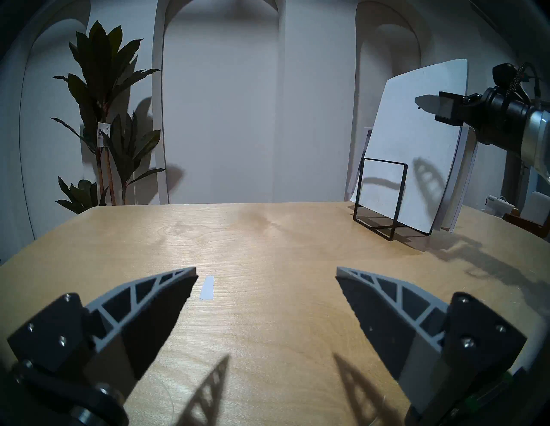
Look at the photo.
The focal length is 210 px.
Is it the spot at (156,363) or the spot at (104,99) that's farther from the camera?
The spot at (104,99)
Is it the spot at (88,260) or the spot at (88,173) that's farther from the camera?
The spot at (88,173)
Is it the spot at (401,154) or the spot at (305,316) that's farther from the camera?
The spot at (401,154)
